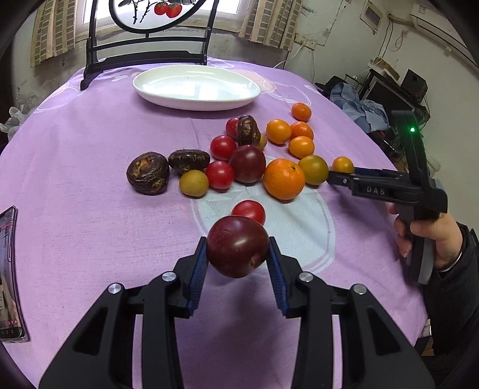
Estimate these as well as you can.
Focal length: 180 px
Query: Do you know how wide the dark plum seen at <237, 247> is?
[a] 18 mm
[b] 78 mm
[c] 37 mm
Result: c
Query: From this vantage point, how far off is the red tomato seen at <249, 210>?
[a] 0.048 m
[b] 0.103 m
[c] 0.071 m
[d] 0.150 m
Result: d
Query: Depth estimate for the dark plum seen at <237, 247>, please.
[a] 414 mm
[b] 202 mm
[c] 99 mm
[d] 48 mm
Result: c
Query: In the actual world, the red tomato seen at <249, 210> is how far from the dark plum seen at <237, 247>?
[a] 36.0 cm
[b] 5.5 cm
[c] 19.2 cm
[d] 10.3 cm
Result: b
